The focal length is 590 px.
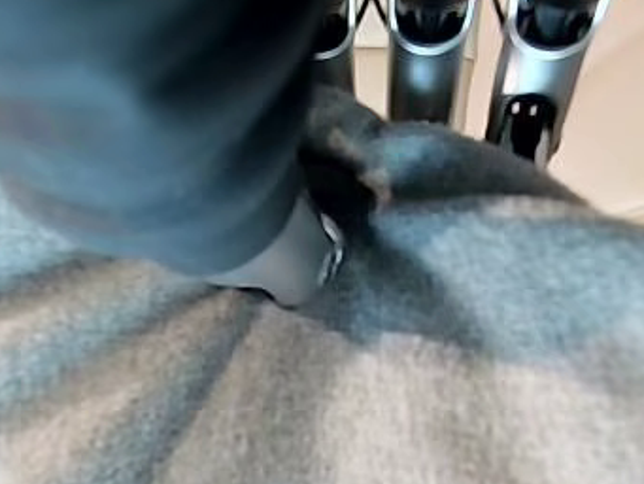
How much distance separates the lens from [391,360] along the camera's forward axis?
95mm

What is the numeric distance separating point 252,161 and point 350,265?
0.037 metres

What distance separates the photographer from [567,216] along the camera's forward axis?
94 mm

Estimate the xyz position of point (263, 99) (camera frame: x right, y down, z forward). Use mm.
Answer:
(-6, -16, 67)

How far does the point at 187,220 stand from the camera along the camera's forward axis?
0.072m

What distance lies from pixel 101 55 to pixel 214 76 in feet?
0.038

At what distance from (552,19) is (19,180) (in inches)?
3.74

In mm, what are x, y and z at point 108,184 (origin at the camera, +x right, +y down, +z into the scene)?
(-23, -6, 64)

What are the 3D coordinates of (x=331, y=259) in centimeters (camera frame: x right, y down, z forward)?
(0.2, 0.3, 10.2)

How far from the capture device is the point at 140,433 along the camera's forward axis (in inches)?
3.39

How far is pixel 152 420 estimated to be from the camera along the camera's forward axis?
0.287 ft

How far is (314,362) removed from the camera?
0.096 metres

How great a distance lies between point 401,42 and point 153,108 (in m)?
0.082

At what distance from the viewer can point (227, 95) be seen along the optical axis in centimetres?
6.2

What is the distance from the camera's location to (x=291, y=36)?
66 mm

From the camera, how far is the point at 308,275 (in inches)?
3.89
